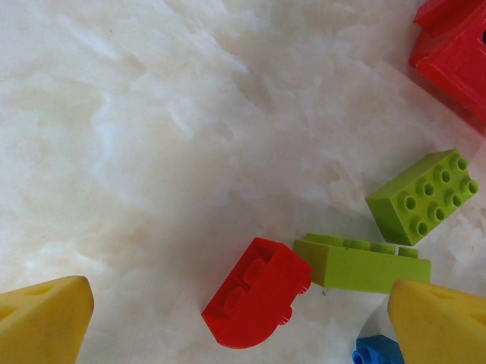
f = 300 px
Q1. Tell me whether the jaws would still fall short of the loose red brick near <254, 299> once pushed 2.1in along their axis.
A1. No.

Q2. Tell me how to nudge the arm so it's aiming right at the loose red brick near <254, 299>. Roughly is fine.
A2. Right by 0in, down by 1in.

